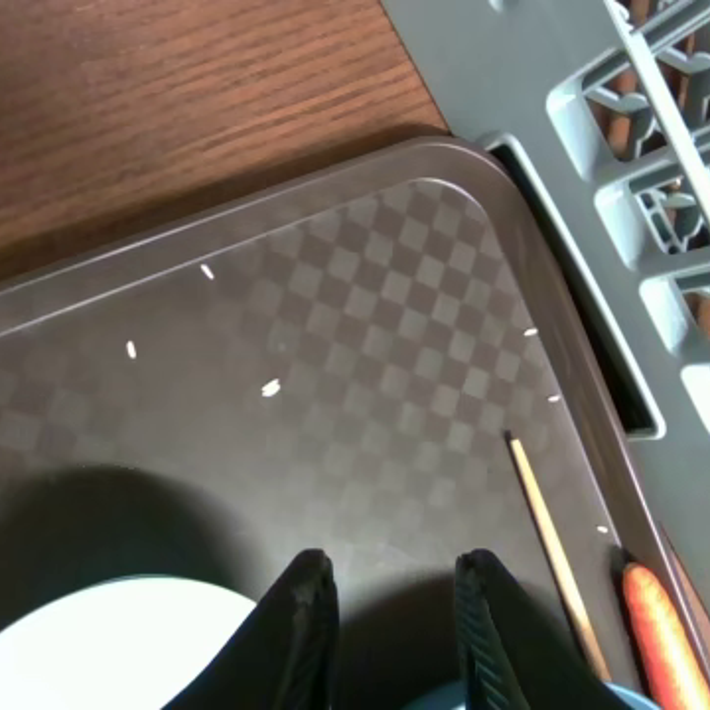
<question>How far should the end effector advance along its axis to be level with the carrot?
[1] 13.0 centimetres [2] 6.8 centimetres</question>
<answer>[1] 13.0 centimetres</answer>
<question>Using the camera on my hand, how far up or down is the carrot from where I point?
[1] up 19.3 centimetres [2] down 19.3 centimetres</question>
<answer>[2] down 19.3 centimetres</answer>
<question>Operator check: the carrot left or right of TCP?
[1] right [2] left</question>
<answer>[1] right</answer>
